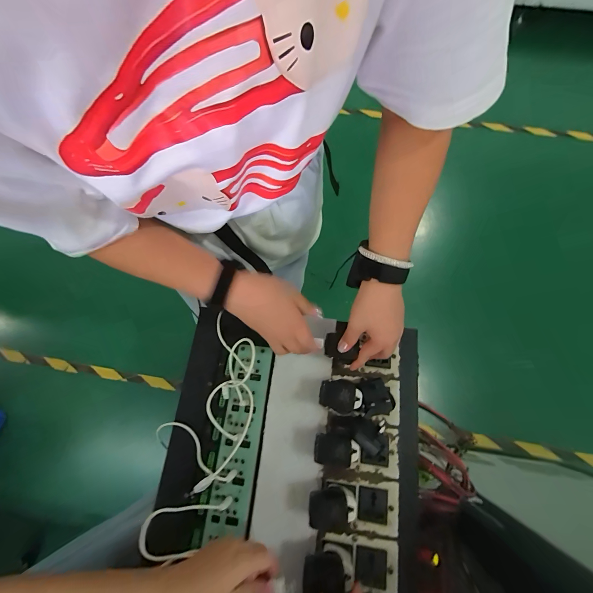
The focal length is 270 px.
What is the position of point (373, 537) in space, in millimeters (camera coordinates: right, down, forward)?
(105, 331, 372)

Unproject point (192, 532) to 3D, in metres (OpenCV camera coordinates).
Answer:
(-0.150, 0.342, 0.394)

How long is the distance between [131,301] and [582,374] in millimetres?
1761

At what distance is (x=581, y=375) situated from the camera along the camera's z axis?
2.735ft

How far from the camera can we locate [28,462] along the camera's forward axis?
1.19 meters

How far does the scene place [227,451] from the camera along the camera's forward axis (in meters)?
0.42

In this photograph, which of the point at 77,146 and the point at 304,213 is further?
the point at 304,213

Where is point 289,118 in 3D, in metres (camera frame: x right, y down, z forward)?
(-0.005, -0.130, 0.199)

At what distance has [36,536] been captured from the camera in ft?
3.62

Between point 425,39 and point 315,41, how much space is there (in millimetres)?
97

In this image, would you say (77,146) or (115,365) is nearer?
(77,146)

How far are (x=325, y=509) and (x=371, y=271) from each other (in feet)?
1.00

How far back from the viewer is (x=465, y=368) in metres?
1.18

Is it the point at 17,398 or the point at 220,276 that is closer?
the point at 220,276

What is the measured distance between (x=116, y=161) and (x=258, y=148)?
0.10 meters

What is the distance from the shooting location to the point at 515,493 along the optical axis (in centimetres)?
104.7

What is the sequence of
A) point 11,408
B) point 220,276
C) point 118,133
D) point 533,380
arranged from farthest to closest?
point 11,408 → point 533,380 → point 220,276 → point 118,133

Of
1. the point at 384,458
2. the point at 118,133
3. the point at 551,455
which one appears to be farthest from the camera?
the point at 551,455

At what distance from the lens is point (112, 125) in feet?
0.56

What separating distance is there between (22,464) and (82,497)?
11.74 inches

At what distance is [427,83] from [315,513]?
1.555 feet

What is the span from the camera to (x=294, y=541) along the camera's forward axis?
368mm

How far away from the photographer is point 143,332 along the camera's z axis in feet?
4.14
